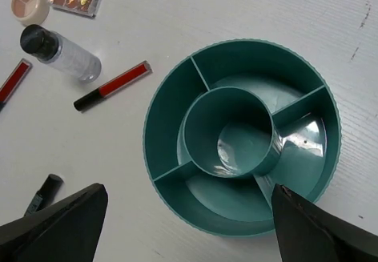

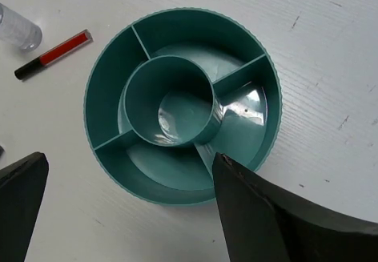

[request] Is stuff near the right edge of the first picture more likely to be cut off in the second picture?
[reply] no
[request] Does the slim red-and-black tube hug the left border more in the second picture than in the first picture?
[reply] yes
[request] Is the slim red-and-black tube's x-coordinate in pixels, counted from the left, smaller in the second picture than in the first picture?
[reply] yes
